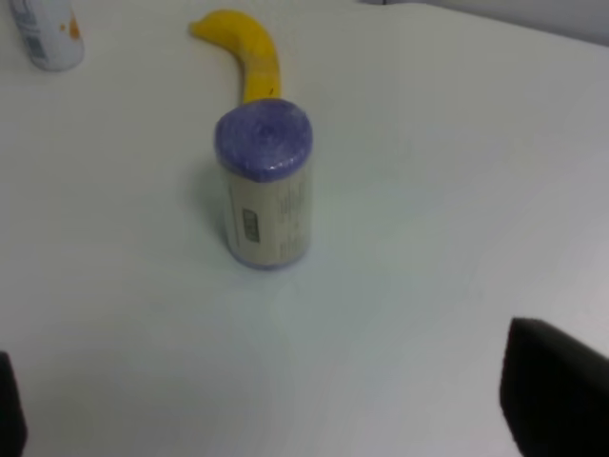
- So how far away from us is the point at (44, 217) in this picture?
- 0.458 metres
- How far is the point at (397, 393) from where the picture was taken?
- 0.388 metres
- Estimate depth: the point at (493, 417).
- 0.382 metres
